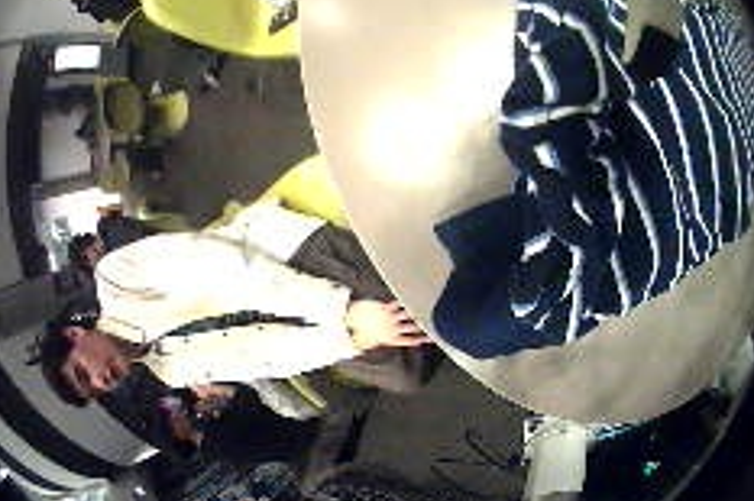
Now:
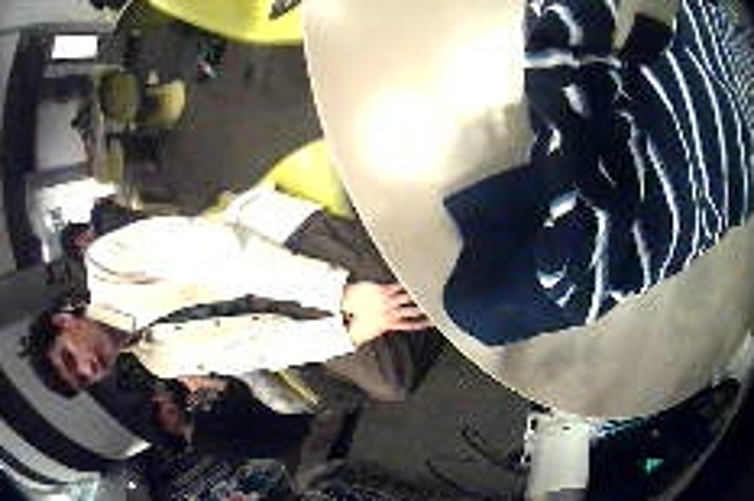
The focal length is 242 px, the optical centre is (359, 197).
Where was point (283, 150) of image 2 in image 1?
[287, 161]
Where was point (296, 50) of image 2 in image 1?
[295, 64]
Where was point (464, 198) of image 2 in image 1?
[454, 225]
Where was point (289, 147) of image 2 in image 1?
[293, 158]
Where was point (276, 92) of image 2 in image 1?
[278, 104]
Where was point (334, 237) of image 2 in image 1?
[336, 256]
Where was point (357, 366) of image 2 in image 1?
[363, 370]
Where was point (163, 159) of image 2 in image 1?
[168, 170]
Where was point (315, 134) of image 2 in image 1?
[316, 149]
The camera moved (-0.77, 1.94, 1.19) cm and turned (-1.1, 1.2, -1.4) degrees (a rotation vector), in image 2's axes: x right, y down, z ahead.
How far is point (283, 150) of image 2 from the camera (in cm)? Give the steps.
Match in image 1: (287, 161)
Lens distortion: small
Without the rotation = (287, 161) rotated by (1.1, -1.2, 1.4) degrees = (282, 154)
Disparity in y = 154 - 150 = 4 px, too small to triangulate
Estimated depth ≈ 137.0 cm
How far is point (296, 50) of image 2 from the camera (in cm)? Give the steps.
Match in image 1: (295, 64)
Lens distortion: too large to triangulate
Estimated depth ≈ 119.1 cm
